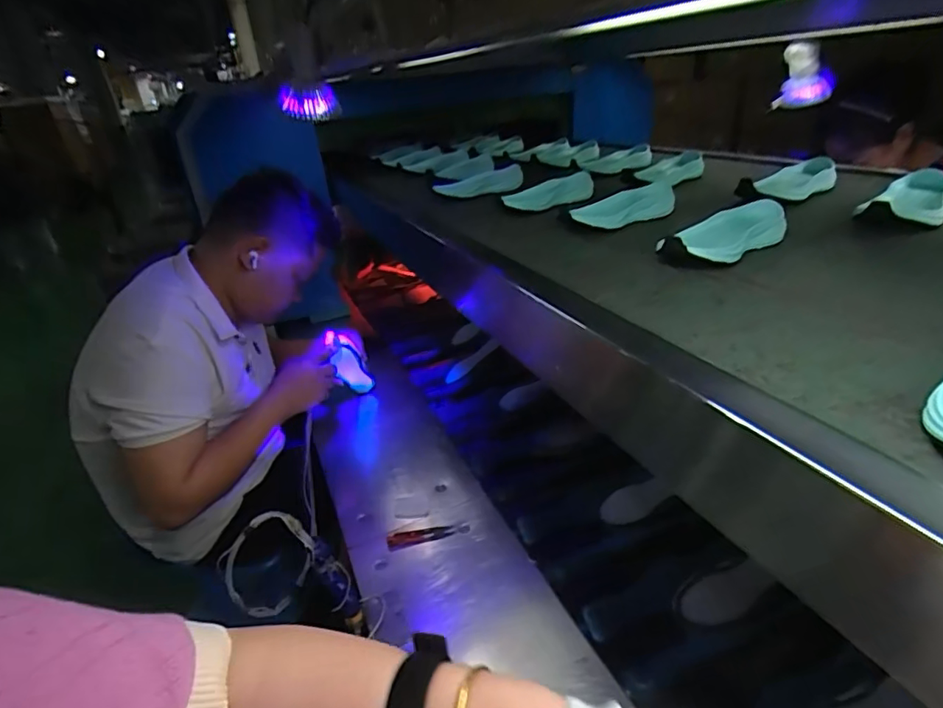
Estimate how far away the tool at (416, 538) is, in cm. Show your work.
Edge pixels: (386, 542), (454, 526)
True span across the line of sight ≈ 10.6 cm
Span in pixels = √((454 - 386)² + (542 - 526)²) = 70 px
Focal length ≈ 540 px
Depth = focal length · true span / span in pixels = 540 · 10.6 / 70 = 81.8 cm
